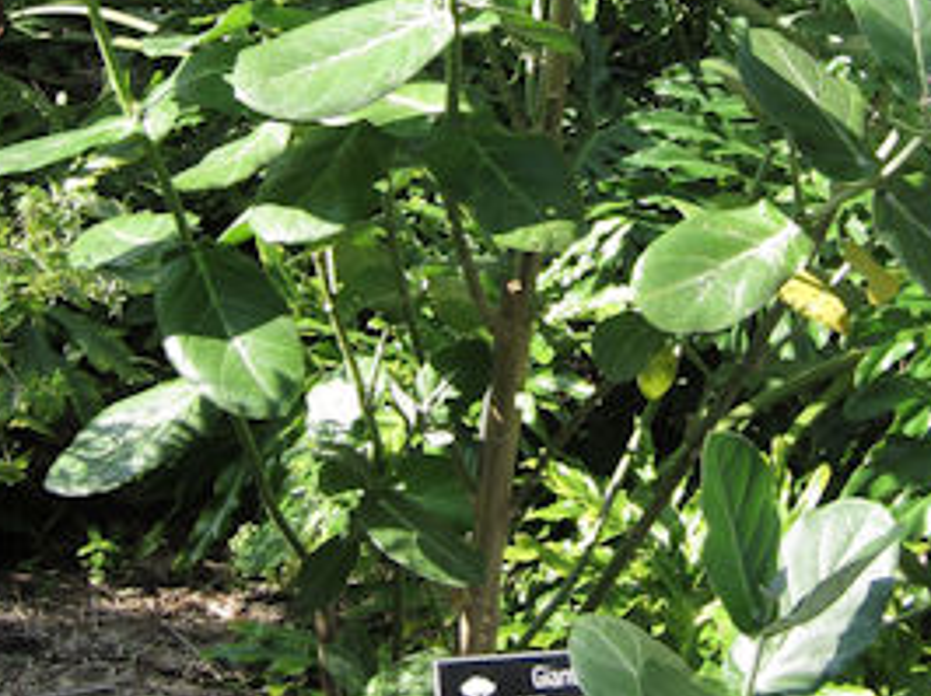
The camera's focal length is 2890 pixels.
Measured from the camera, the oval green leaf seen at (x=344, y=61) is 172.1 cm away.
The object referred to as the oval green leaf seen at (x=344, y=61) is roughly 13.3 cm long.
